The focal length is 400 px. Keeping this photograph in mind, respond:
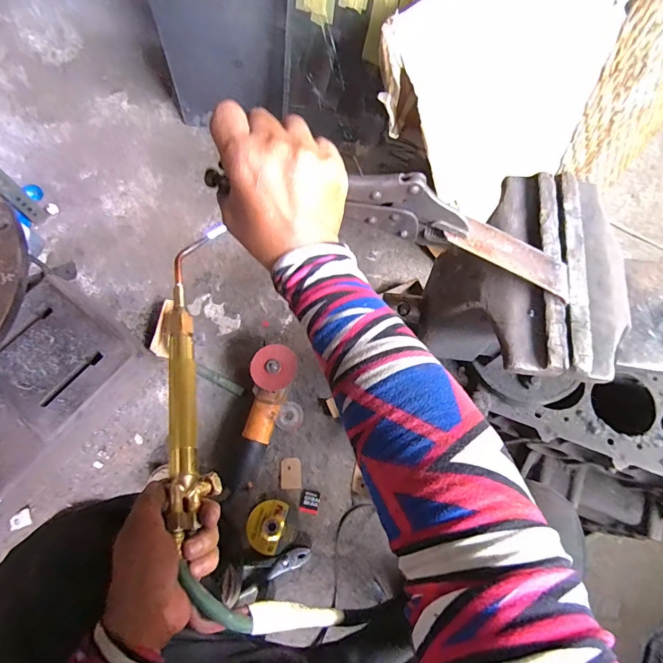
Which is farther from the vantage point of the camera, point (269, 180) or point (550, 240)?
point (550, 240)

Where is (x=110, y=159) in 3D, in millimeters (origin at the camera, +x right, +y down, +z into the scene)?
(-597, -465, 1106)

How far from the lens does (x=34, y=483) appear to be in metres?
0.814

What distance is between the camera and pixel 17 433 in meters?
0.789

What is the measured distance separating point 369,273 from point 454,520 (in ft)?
2.759

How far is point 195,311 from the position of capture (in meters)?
0.950

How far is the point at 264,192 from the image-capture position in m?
0.279

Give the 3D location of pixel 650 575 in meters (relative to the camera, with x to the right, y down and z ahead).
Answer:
(0.608, 0.466, 0.736)

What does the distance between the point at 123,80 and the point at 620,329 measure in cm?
143.2

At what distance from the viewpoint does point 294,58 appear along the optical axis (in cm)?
90.5

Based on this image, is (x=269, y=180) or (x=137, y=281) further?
(x=137, y=281)

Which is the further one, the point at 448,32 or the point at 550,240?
the point at 448,32

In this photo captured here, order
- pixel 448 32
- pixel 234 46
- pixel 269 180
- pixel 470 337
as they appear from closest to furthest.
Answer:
pixel 269 180 → pixel 470 337 → pixel 448 32 → pixel 234 46

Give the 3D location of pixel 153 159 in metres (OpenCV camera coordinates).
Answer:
(-0.484, -0.468, 1.115)

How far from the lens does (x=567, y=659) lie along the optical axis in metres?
0.138

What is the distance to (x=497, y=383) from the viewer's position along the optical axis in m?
0.526

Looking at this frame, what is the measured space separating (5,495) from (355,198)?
2.929 ft

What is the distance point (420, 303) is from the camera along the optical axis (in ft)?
1.552

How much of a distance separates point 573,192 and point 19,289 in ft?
2.145

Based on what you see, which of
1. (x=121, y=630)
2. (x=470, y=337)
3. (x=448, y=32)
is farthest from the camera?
(x=448, y=32)

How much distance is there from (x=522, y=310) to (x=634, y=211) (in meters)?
1.022

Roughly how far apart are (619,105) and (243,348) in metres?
0.848

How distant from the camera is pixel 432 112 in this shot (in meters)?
0.696
